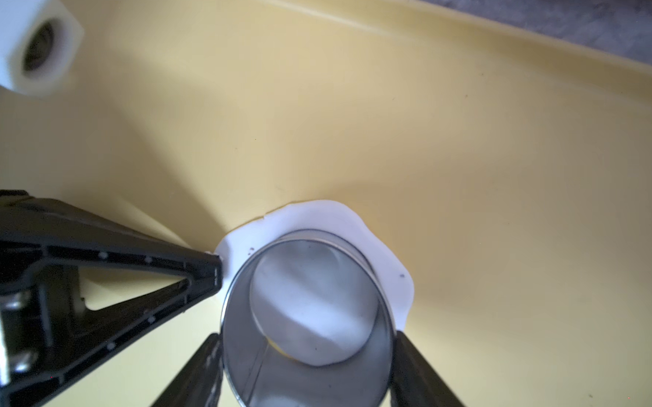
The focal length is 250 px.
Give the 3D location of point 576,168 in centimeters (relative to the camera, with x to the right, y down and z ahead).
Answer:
(10.9, -1.4, 11.7)

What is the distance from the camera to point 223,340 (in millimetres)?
89

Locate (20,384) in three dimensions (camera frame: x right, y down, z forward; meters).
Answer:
(-0.091, 0.051, 0.066)

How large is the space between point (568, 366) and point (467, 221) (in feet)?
0.27

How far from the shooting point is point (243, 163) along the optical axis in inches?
4.76

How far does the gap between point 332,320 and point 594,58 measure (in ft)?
0.50

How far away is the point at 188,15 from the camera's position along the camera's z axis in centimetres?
11.3

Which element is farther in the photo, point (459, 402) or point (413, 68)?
point (413, 68)

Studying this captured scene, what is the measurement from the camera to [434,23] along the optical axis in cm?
11.1

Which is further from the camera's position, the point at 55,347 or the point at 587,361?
the point at 587,361

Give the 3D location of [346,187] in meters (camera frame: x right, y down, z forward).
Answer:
(0.009, -0.007, 0.121)

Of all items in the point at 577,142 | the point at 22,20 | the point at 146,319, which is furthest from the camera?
the point at 577,142

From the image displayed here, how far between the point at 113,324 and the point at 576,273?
20.1 centimetres

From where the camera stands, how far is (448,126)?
0.12 m

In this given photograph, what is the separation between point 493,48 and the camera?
112mm

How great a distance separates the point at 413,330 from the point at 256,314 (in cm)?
8.0

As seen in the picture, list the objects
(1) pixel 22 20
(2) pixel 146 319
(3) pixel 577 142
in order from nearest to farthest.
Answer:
(1) pixel 22 20, (2) pixel 146 319, (3) pixel 577 142

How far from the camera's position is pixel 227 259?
125 mm

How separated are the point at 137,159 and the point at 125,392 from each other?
0.435 ft

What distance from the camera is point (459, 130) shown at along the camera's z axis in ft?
0.38

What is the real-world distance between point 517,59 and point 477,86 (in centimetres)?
1.8

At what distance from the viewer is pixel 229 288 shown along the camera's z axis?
0.327ft

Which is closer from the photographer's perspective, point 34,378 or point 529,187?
point 34,378
